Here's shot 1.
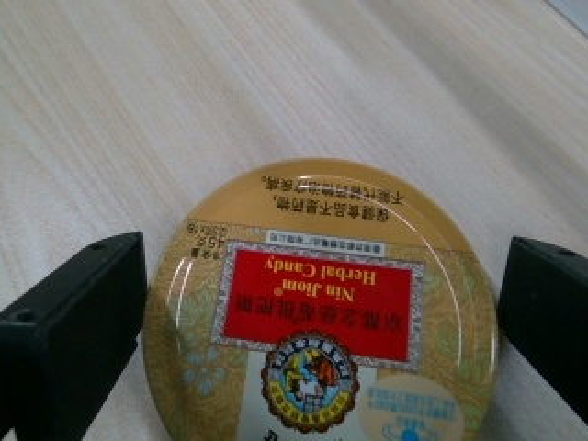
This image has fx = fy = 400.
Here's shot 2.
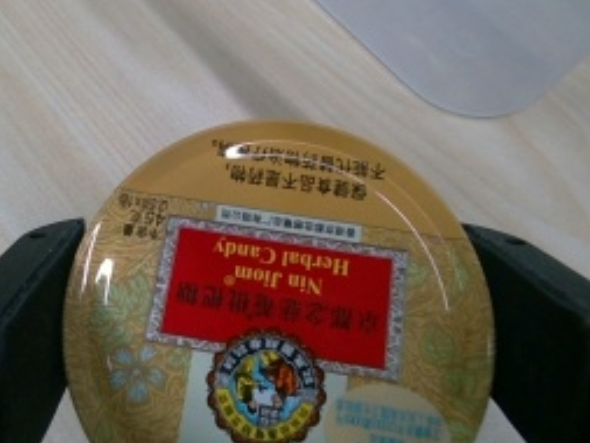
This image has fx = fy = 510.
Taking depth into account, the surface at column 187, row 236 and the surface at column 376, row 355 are 0.032 metres apart.
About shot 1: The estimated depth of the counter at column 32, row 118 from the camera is 0.119 metres.
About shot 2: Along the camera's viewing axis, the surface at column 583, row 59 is 0.188 metres out.
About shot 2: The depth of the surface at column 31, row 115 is 0.148 metres.
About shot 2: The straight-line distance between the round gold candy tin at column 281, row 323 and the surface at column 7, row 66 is 0.135 metres.
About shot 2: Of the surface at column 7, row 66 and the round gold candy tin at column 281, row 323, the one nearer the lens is the round gold candy tin at column 281, row 323.
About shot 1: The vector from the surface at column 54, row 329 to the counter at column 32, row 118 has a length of 0.092 metres.
